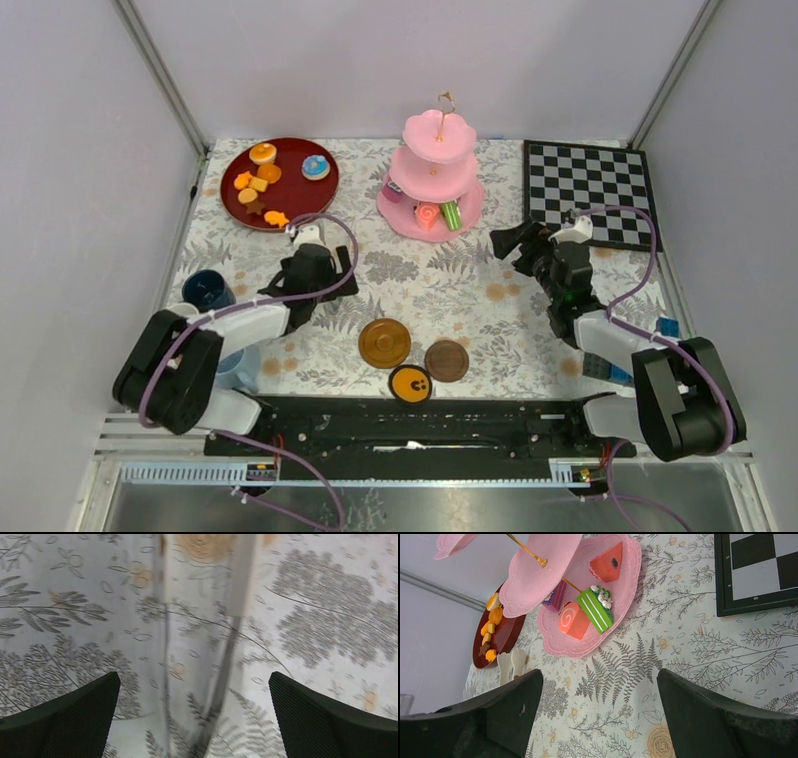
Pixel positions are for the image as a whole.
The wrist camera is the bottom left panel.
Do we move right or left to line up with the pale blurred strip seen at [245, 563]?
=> right
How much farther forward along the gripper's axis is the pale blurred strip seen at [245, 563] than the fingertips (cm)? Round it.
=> 8
